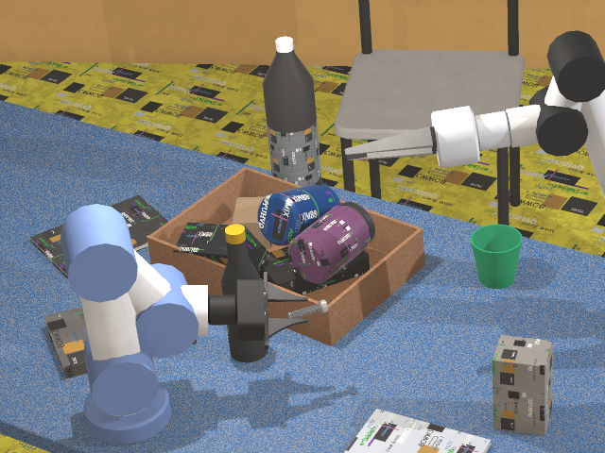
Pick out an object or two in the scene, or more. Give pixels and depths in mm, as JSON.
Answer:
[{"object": "jar", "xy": [331, 242], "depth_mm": 2755}]

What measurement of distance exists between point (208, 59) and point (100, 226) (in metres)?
3.13

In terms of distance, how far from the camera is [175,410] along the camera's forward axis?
2614mm

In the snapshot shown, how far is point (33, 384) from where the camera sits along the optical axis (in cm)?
269.3

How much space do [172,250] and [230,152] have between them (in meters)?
2.19

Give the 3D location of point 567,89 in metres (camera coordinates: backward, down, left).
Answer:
(-2.403, -0.192, -0.369)

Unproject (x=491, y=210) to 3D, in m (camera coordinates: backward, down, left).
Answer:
(-4.663, -0.042, -0.510)

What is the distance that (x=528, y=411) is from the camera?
2482mm

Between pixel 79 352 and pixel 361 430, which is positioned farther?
pixel 79 352

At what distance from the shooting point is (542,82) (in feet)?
17.16

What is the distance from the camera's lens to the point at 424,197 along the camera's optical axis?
4.74 m

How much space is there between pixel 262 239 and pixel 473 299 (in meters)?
0.39

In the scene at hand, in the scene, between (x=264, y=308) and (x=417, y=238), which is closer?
(x=264, y=308)

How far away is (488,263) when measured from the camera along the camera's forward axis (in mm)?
2777

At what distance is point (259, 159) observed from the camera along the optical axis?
4.98 m

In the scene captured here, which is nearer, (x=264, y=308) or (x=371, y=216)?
(x=264, y=308)

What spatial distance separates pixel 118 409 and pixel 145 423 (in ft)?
0.15

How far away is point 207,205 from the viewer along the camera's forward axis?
2980 mm
